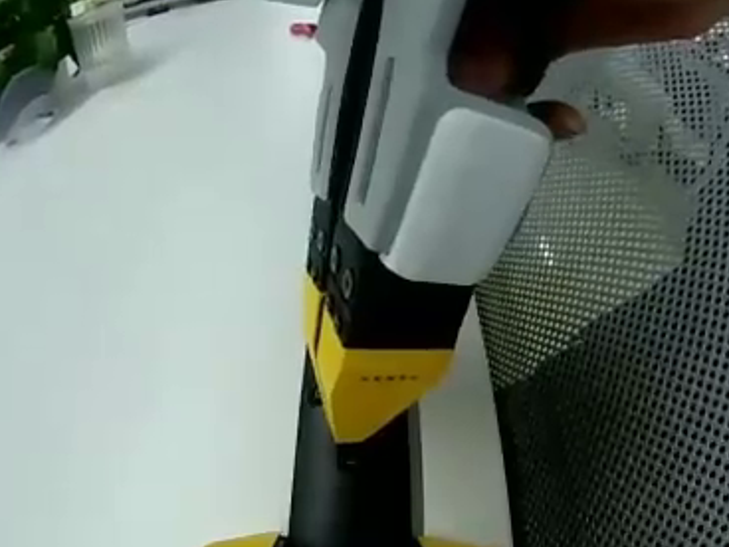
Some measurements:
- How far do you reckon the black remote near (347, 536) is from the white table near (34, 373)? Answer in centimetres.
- 17.0cm
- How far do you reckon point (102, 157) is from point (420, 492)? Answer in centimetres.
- 35.8cm
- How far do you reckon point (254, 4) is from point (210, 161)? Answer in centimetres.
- 96.8cm
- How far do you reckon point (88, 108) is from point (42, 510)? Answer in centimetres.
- 49.4cm
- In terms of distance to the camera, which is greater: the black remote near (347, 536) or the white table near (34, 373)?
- the white table
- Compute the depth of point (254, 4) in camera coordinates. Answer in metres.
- 0.959m
